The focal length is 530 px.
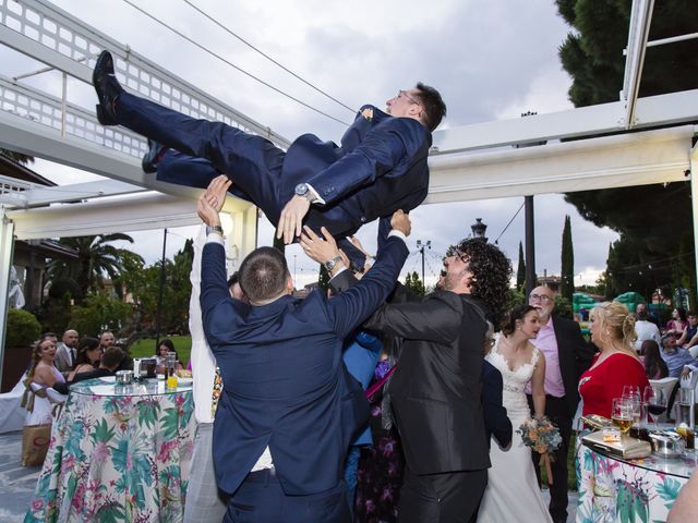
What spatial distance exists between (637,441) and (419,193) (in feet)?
4.63

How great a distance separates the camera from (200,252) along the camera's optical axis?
8.61 ft

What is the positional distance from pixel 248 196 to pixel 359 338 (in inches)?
32.7

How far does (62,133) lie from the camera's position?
4551 millimetres

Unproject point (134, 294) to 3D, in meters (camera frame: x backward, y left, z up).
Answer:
(-23.59, 9.59, -1.49)

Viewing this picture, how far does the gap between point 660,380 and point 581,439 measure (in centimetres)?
340

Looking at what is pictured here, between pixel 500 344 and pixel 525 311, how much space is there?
0.32 m

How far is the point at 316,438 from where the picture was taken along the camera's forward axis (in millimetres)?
1702

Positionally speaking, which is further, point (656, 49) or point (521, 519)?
point (656, 49)

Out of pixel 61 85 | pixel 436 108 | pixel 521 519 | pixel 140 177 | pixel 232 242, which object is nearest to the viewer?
pixel 436 108

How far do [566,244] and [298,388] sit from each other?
26707mm

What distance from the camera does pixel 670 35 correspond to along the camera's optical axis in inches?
284

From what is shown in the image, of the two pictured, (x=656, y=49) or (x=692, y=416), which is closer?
(x=692, y=416)

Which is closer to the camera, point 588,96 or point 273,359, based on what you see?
point 273,359

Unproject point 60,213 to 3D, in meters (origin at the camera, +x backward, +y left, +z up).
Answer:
(-7.38, 4.03, 0.68)

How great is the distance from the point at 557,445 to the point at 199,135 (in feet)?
8.87

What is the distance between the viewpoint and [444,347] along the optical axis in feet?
7.07

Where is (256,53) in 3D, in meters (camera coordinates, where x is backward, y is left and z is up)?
(-5.03, 0.88, 1.98)

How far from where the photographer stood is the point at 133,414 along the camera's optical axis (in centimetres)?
370

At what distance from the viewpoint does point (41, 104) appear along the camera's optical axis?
4.50 meters

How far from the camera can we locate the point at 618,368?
313 centimetres

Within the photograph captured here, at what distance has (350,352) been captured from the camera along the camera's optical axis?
7.61 ft

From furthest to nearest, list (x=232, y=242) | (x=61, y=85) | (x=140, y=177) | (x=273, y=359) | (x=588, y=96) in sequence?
(x=588, y=96) > (x=232, y=242) > (x=140, y=177) > (x=61, y=85) > (x=273, y=359)
